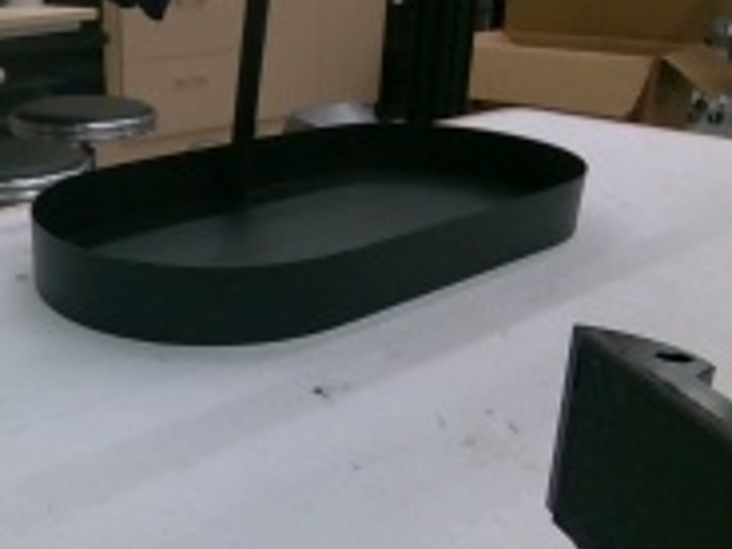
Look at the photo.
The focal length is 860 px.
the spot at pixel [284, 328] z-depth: 31 cm
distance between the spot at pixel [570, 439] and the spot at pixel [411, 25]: 156 cm
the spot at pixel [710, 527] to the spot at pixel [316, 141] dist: 45 cm
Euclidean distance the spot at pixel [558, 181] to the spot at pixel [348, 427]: 27 cm
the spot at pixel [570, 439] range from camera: 13 cm
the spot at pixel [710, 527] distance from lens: 9 cm
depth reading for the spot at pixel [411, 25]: 162 cm
